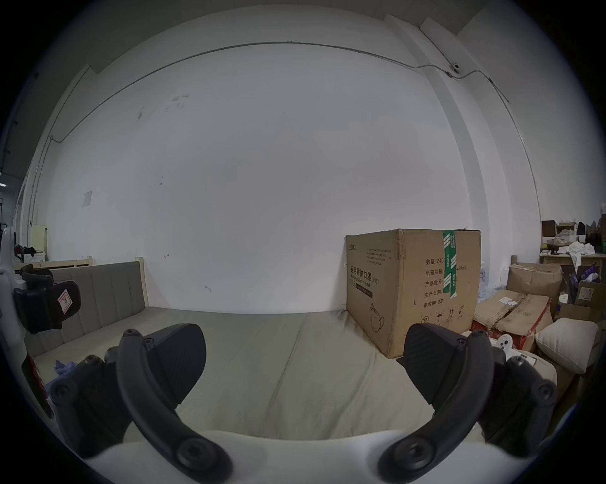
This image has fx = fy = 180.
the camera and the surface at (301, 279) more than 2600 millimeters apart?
No.
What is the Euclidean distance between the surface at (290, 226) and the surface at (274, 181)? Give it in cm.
32.4 centimeters.
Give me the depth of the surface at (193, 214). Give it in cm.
107.8 centimeters.
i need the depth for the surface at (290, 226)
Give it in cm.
113.7 centimeters.
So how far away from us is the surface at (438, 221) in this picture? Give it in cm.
123.0 centimeters.
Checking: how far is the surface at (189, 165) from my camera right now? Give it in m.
1.075 meters.
